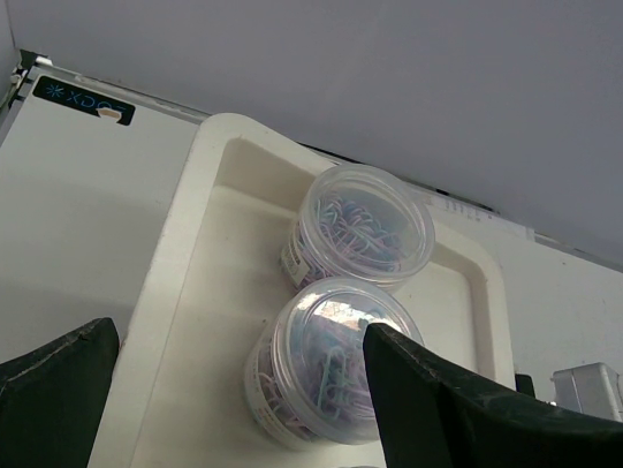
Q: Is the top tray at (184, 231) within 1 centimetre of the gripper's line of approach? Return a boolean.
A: false
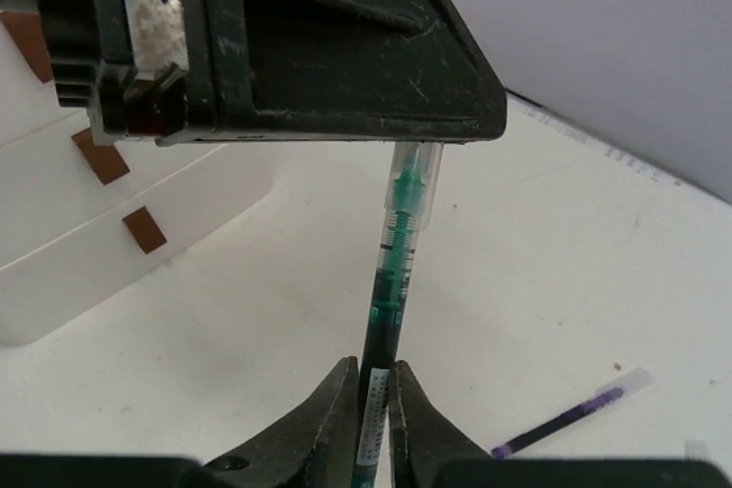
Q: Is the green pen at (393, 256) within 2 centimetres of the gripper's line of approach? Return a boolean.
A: false
